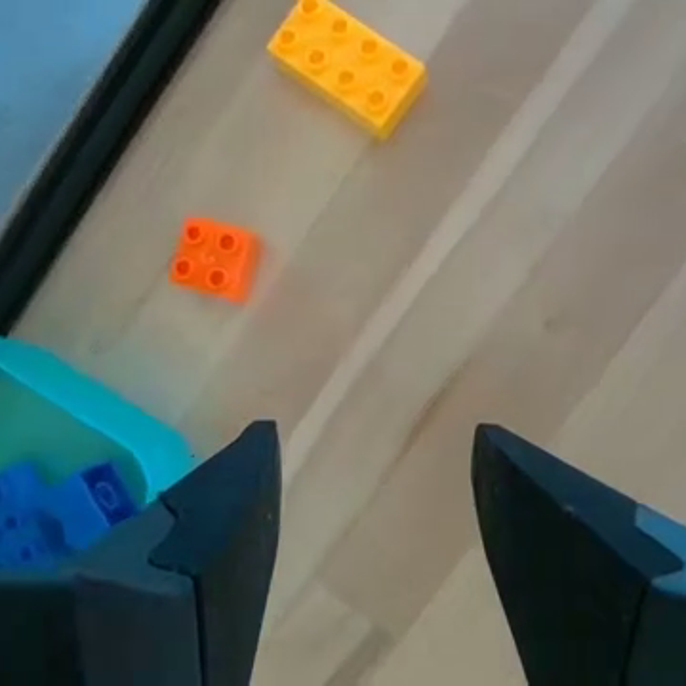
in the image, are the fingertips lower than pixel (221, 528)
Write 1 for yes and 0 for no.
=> 0
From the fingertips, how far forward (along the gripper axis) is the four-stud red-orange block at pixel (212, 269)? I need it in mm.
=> approximately 172 millimetres
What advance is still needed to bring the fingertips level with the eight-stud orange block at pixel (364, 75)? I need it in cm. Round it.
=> approximately 19 centimetres
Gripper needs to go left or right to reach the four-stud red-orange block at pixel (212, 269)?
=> left
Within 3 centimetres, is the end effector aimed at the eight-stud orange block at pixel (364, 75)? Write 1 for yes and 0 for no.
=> 0
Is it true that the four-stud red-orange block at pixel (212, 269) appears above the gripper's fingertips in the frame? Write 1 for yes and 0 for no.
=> 1
